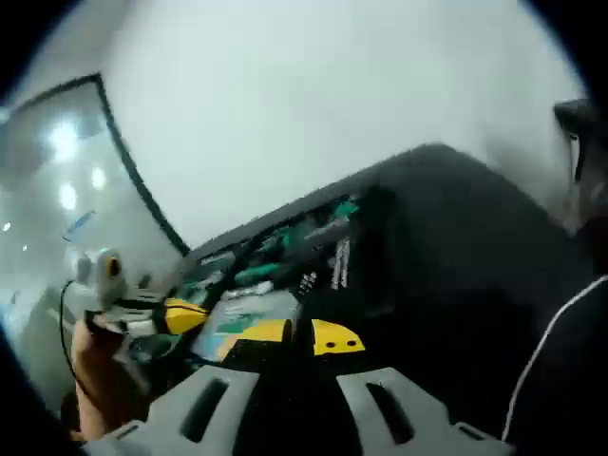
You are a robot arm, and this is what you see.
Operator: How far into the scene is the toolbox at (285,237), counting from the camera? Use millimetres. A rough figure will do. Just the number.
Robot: 358
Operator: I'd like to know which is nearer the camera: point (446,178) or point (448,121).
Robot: point (446,178)
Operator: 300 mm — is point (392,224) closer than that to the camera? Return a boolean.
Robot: True
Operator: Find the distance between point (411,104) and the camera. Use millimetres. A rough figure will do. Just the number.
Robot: 420
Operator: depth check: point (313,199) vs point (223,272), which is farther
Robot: point (313,199)
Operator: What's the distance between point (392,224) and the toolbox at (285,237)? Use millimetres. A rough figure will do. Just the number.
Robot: 196
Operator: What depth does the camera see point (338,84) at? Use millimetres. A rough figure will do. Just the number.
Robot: 446
